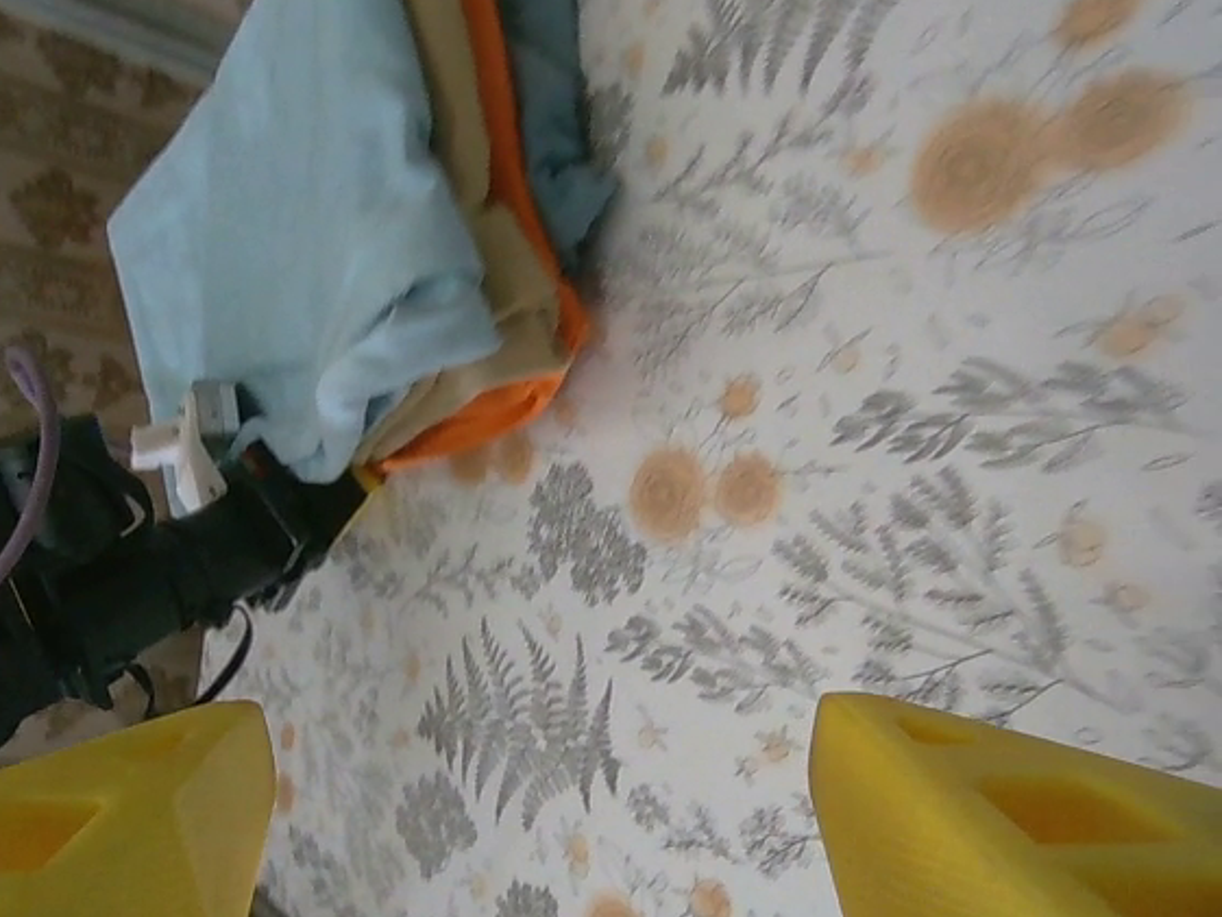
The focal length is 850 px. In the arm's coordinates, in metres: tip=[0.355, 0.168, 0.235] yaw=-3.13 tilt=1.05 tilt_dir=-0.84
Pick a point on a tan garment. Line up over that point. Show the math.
Tan garment: pixel (521, 329)
Spot straight below the gripper: (1144, 674)
Gap right in the picture ~ -0.182 m
Gap up in the picture ~ 0.142 m
Picture right, in the arm's axes = (cos(yaw), sin(yaw)) = (cos(-3.13), sin(-3.13)) = (-1.000, -0.012)
Picture up, in the arm's axes = (-sin(yaw), cos(yaw)) = (0.012, -1.000)
Move = gap right * picture right + gap up * picture up = -0.182 * (-1.000, -0.012) + 0.142 * (0.012, -1.000) = (0.184, -0.140) m
Goal = tip + move = (0.355, 0.168) + (0.184, -0.140) = (0.539, 0.028) m
Length of the move = sqrt(0.184**2 + (-0.140)**2) = 0.231 m
Lined up to begin with (within 0.02 m)? 0.231 >= 0.02, so no
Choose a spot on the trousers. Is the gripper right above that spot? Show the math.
Trousers: pixel (297, 199)
Spot straight below the gripper: (1144, 674)
Gap right in the picture ~ -0.301 m
Gap up in the picture ~ 0.239 m
Picture right, in the arm's axes = (cos(yaw), sin(yaw)) = (cos(-3.13), sin(-3.13)) = (-1.000, -0.012)
Picture up, in the arm's axes = (-sin(yaw), cos(yaw)) = (0.012, -1.000)
Move = gap right * picture right + gap up * picture up = -0.301 * (-1.000, -0.012) + 0.239 * (0.012, -1.000) = (0.304, -0.235) m
Goal = tip + move = (0.355, 0.168) + (0.304, -0.235) = (0.659, -0.067) m
Length of the move = sqrt(0.304**2 + (-0.235)**2) = 0.384 m
Lined up (within 0.02 m)? 0.384 >= 0.02, so no
